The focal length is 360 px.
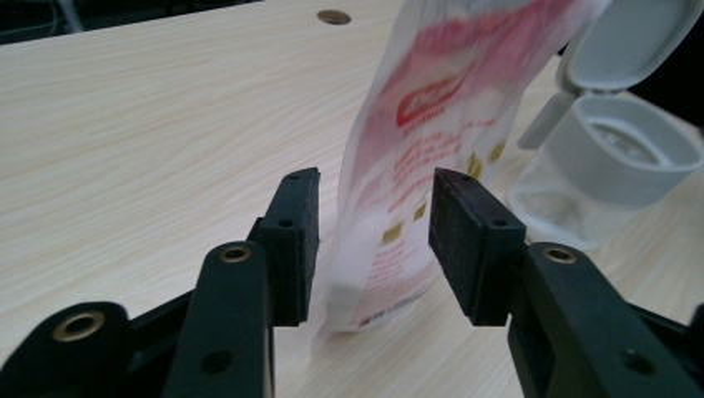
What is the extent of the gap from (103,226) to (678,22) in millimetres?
413

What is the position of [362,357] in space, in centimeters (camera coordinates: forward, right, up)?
(21.9, 0.7, -9.6)

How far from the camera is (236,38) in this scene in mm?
436

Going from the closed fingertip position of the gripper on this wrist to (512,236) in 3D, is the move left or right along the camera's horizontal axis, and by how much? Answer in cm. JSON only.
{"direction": "right", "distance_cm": 2.5}

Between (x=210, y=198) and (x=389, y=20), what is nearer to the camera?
(x=210, y=198)

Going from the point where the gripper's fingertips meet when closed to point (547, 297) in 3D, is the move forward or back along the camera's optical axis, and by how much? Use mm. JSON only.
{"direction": "back", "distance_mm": 48}

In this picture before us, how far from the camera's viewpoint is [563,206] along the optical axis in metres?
0.271

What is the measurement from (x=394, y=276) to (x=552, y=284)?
10.2cm

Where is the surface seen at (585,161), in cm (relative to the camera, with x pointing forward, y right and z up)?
(23.7, 15.5, 2.5)

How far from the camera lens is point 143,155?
0.296m

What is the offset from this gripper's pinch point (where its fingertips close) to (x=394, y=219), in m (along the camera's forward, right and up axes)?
(0.026, 0.006, -0.006)

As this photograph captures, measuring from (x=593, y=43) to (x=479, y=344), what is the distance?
0.712 ft

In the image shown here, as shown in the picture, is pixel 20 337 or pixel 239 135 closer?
pixel 20 337

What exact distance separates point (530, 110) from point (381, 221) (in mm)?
379

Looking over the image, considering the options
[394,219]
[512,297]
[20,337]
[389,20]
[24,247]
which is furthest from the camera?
[389,20]

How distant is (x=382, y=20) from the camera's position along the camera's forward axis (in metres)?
0.532

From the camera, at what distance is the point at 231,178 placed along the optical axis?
0.294m

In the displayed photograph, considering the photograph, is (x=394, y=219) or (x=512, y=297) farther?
(x=394, y=219)

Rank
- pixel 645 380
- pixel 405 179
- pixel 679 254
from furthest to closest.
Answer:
pixel 679 254 → pixel 405 179 → pixel 645 380

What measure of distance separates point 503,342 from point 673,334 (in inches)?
7.80

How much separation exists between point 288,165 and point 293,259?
24.0 cm

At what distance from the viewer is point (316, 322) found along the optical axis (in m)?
0.229

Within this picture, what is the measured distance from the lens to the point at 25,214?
0.806 ft

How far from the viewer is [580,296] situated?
61 millimetres

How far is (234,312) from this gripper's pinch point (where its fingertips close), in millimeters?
63

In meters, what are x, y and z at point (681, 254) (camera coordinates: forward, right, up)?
(0.316, 0.291, -0.049)

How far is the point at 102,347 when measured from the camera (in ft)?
0.176
